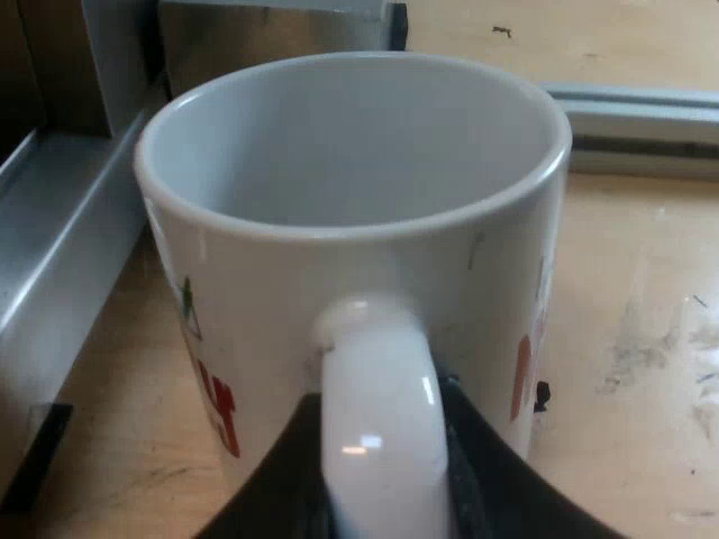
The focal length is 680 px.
Comparing the surface at <125, 337> and the surface at <140, 501>, the more distant object is the surface at <125, 337>.
The camera sees the surface at <256, 92> at a depth of 158 mm.
The actual distance between the surface at <140, 501> and the surface at <342, 279> is close to 108 mm.
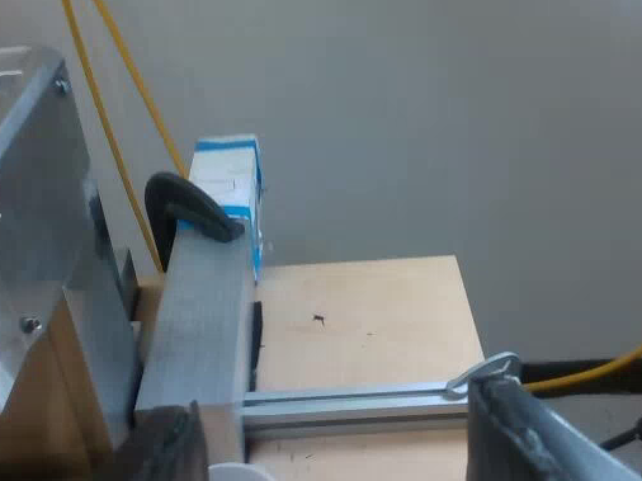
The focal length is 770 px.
Comparing the surface at <520, 97> and the table at <382, 324>, the more distant object is the surface at <520, 97>.
The camera sees the surface at <596, 330> at a depth of 1628 mm.
The actual distance between the table at <382, 324> and the surface at <596, 330> is close to 990 mm.
